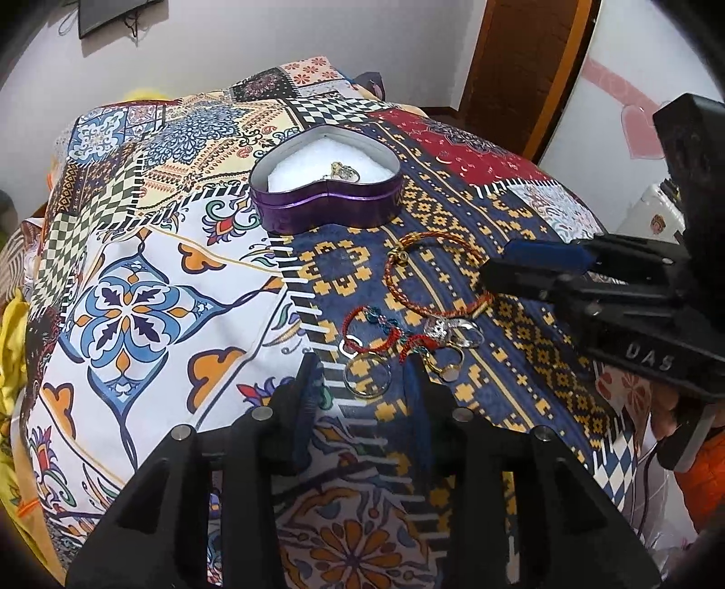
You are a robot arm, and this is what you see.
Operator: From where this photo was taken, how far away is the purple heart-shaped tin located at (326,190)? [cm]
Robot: Looks like 15.7 cm.
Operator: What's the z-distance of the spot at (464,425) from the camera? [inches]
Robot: The spot at (464,425) sits about 2.8 in away.
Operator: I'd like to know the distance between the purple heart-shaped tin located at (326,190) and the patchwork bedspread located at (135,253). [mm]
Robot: 138 mm or so.
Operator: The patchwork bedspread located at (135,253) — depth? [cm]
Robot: Somewhere near 14.2 cm.
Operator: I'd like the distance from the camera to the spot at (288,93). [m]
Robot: Approximately 0.503 m.
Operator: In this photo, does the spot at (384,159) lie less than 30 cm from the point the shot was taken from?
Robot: yes
